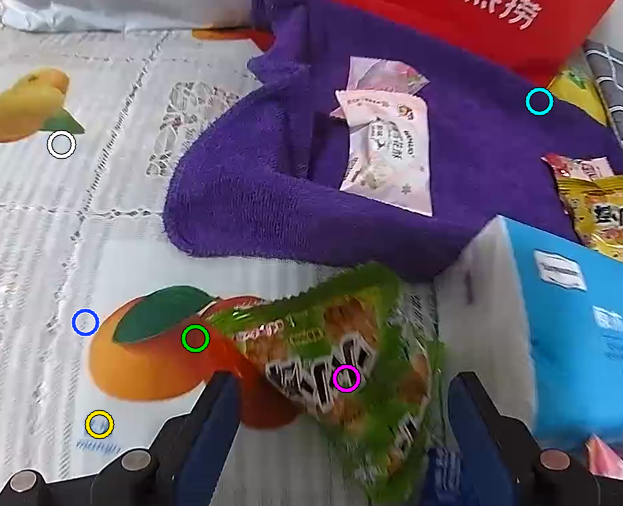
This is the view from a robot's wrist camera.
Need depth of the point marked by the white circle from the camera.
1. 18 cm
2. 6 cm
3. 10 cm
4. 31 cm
1. 18 cm
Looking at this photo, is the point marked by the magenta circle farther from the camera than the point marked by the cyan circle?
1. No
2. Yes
1. No
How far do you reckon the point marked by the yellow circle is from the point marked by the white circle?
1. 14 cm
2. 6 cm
1. 14 cm
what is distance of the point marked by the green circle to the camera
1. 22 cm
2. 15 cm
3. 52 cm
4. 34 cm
2. 15 cm
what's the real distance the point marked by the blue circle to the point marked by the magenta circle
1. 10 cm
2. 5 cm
1. 10 cm
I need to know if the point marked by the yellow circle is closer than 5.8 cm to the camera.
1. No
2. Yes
1. No
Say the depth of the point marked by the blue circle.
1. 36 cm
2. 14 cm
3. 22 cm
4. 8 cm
2. 14 cm
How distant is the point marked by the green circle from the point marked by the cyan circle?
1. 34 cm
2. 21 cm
1. 34 cm
